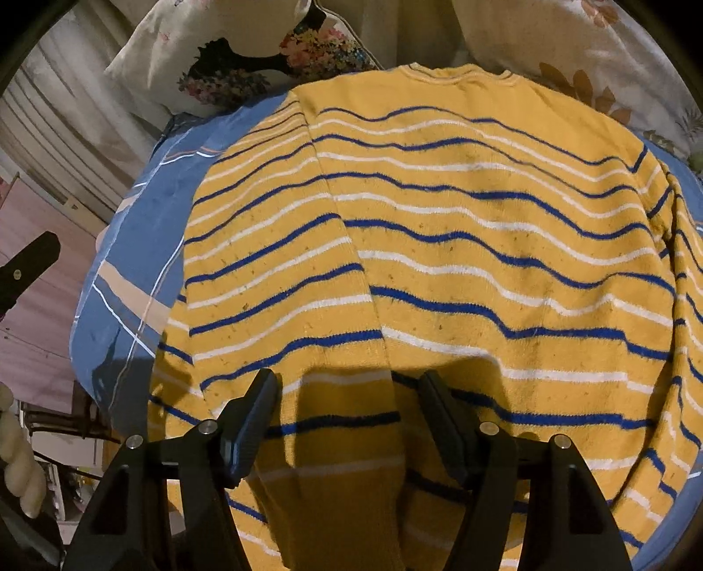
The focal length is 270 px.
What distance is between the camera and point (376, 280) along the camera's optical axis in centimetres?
14.4

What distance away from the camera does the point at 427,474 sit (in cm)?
9.2

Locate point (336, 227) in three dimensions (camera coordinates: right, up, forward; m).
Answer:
(-0.006, 0.045, 0.160)

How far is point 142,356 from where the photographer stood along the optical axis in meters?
0.191

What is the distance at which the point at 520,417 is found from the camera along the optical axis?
0.288 ft

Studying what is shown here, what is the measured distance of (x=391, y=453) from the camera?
0.319 ft

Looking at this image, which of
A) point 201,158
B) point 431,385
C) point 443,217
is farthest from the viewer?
point 201,158

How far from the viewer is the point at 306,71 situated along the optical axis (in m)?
0.266

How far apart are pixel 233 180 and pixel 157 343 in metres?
0.158

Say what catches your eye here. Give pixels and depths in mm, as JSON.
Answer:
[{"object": "striped sweater", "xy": [439, 219], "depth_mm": 146}]

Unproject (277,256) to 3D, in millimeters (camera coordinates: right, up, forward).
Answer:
(-44, 28, 165)

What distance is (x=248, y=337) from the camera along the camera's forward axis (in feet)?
0.479

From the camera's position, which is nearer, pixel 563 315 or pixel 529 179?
pixel 563 315

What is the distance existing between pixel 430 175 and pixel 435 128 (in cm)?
4.6

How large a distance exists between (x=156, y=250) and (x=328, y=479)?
282 mm

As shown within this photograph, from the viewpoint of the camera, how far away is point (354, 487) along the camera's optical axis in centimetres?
9.0

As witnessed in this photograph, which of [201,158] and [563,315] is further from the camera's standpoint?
[201,158]

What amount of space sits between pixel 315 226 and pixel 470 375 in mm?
123
